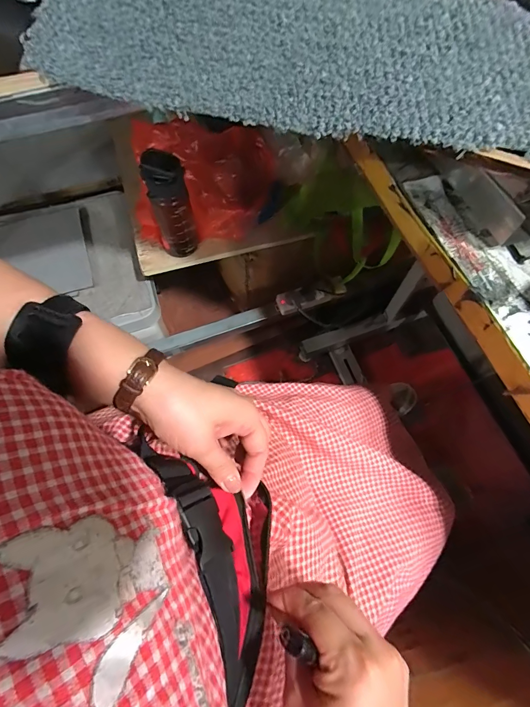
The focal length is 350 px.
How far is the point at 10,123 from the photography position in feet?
1.143

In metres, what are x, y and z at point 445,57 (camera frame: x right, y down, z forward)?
(0.147, -0.241, 0.282)

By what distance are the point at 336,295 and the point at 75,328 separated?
0.768 meters

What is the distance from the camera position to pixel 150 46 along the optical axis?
0.322 meters

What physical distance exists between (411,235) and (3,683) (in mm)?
456

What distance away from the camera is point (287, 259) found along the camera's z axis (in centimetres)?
89.5

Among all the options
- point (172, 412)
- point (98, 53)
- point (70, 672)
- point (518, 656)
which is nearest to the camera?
point (70, 672)

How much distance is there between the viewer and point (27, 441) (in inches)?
5.11

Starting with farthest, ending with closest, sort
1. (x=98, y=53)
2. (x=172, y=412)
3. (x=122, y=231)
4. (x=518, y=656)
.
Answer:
(x=122, y=231), (x=518, y=656), (x=98, y=53), (x=172, y=412)

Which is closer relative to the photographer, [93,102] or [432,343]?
[93,102]

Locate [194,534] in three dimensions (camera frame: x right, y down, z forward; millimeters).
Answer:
(-49, 125, 239)

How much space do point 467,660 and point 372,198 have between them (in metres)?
0.798

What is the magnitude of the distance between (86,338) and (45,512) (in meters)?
0.136

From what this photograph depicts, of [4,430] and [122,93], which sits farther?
[122,93]

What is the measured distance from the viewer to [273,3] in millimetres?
302

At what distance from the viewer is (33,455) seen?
0.419 feet

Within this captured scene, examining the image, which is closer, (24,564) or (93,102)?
(24,564)

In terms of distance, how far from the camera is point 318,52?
297mm

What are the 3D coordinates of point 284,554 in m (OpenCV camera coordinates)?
(0.018, 0.183, 0.316)

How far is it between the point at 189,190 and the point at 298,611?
0.673 metres

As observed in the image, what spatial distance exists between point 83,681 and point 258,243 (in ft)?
2.643

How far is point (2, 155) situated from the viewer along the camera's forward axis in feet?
2.357

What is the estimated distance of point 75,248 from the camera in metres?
0.842
